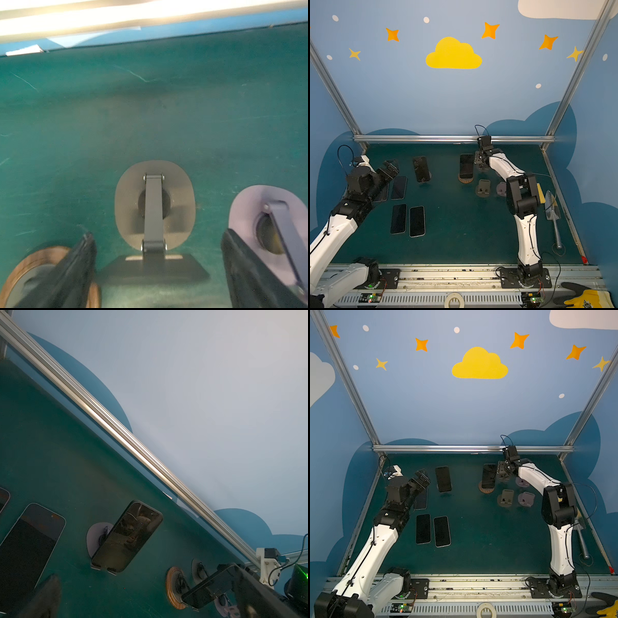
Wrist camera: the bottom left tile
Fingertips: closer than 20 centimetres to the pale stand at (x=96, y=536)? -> No.
